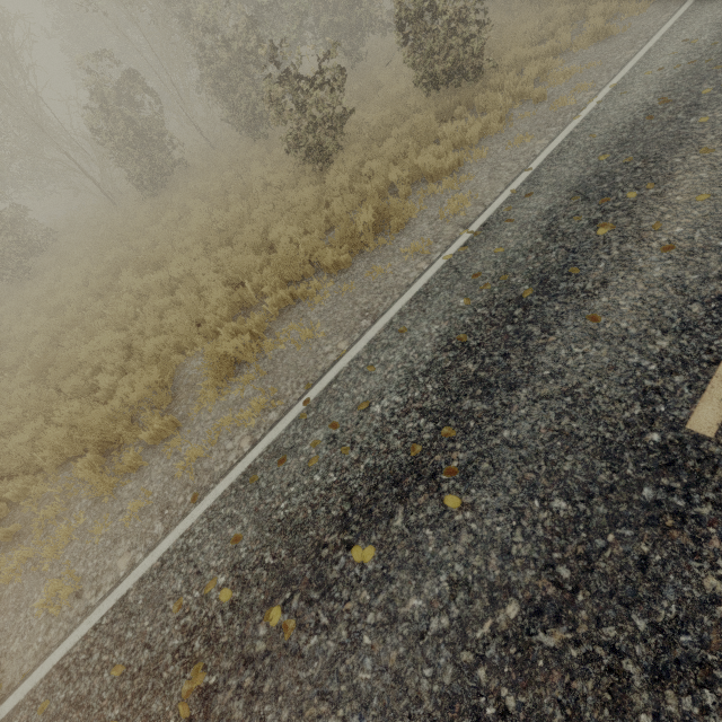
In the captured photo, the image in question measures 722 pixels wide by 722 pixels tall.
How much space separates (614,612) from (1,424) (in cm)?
1038

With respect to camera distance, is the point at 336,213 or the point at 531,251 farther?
the point at 336,213

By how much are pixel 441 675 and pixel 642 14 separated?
49.8ft

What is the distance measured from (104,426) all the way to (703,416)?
7.55 m

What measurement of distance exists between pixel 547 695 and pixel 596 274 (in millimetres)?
4080

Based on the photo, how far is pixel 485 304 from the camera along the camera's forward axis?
4.73 meters

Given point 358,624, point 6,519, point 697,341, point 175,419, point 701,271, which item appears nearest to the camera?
point 358,624

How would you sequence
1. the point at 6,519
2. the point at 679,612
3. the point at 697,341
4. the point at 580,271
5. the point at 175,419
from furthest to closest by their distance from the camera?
the point at 6,519, the point at 175,419, the point at 580,271, the point at 697,341, the point at 679,612

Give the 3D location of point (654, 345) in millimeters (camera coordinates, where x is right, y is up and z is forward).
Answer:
(2833, 147, 3480)

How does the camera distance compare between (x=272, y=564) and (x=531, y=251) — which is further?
(x=531, y=251)

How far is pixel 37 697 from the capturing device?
3643mm

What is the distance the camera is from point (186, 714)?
2.98 metres

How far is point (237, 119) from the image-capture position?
596 inches

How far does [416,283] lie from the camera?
5.65m

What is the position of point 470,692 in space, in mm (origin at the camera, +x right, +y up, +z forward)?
(741, -2230, 2432)

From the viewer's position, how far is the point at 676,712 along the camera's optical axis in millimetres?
2070

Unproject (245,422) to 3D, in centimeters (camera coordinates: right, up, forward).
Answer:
(-167, -89, 520)

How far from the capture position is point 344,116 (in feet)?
31.0

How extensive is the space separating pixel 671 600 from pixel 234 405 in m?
5.27

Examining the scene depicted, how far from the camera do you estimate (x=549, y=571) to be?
268 cm

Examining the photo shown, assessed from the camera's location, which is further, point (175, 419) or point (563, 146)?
point (563, 146)

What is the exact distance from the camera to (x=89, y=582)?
4.50 meters

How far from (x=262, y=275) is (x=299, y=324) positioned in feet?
6.71
